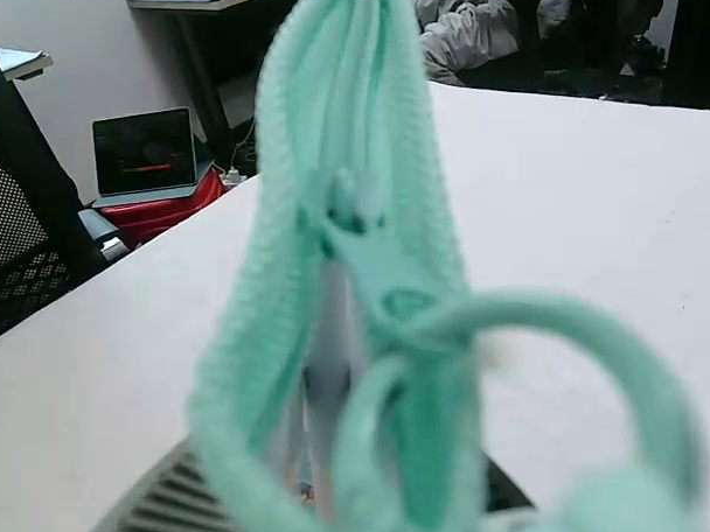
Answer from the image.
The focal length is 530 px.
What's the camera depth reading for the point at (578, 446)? That's 24.5 centimeters.
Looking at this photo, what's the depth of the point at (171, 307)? It's about 36.0 centimeters away.
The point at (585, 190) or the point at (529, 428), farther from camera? The point at (585, 190) sits farther back.
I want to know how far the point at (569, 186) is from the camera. About 38.8 centimeters from the camera.
